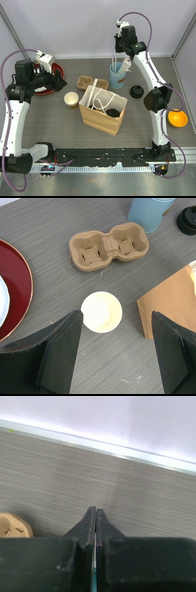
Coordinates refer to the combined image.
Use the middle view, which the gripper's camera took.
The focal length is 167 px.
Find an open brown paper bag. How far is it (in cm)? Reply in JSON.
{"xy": [172, 305], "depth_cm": 28.1}
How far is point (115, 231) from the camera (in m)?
0.461
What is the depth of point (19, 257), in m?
0.435
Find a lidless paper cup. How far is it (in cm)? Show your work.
Location: (101, 312)
Edges: (98, 292), (105, 332)
Size in pixels = sqrt((105 - 98)**2 + (332 - 292)**2) = 41 px
Physical size ~ 8.8 cm
Distance = focal length * physical size / size in pixels = 167 * 8.8 / 41 = 35.8 cm
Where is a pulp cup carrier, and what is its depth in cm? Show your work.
Location: (107, 246)
Edges: (70, 255), (147, 239)
Size in pixels = sqrt((147 - 70)**2 + (255 - 239)**2) = 79 px
Physical size ~ 21.5 cm
Distance = focal length * physical size / size in pixels = 167 * 21.5 / 79 = 45.4 cm
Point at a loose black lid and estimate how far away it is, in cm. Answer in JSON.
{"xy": [191, 220], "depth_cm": 52.2}
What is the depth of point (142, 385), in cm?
43.3
